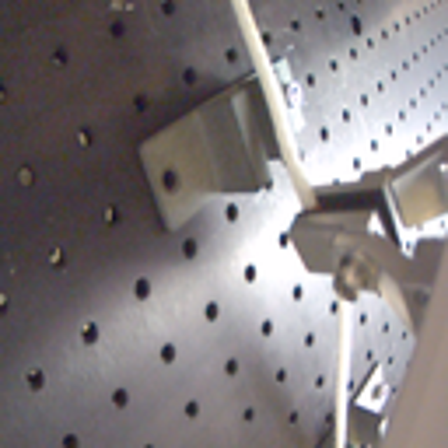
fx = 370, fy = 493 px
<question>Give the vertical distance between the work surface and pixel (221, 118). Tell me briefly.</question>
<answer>Pixel (221, 118) is 2 cm above the work surface.</answer>
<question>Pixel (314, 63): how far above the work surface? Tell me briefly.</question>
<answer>Pixel (314, 63) is 0 cm above the work surface.</answer>
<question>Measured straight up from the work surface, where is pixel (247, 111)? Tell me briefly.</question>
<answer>Pixel (247, 111) is 3 cm above the work surface.</answer>
